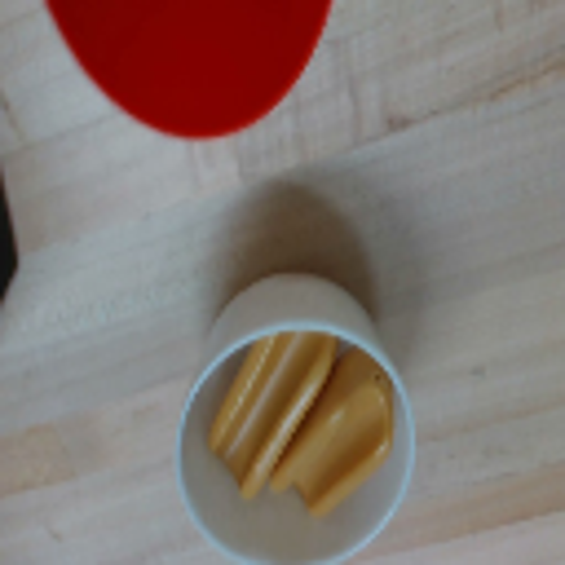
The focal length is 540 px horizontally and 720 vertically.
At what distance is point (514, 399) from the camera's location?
0.936ft

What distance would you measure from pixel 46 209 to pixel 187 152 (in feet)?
0.208

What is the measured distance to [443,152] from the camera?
229 millimetres

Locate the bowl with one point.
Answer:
(293,421)

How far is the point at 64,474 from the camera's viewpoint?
0.294 metres

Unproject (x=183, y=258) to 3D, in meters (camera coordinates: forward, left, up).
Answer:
(0.243, 0.045, 0.008)

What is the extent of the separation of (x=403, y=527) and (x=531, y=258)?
143 mm

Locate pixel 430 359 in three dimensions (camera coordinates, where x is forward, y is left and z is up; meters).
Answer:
(0.273, -0.073, -0.029)

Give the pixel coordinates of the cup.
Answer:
(196, 55)

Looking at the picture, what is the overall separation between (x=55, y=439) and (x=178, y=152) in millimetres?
139

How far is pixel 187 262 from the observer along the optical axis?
0.245m

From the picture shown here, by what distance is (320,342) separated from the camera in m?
0.229

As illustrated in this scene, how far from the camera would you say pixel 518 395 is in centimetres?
28.4

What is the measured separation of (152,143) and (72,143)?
0.032 m

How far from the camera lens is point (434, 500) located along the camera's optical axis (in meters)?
0.315

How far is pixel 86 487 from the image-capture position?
11.76 inches
